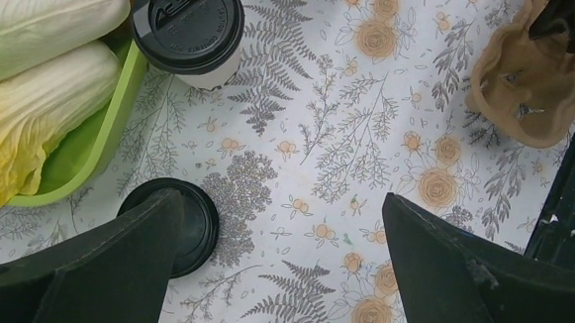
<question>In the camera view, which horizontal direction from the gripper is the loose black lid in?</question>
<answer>left</answer>
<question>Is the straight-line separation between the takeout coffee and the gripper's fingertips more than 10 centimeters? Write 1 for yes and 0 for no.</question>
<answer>1</answer>
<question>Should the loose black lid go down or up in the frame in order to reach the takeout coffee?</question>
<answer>up</answer>
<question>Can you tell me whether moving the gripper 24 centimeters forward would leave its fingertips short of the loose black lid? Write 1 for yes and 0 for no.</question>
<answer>0</answer>
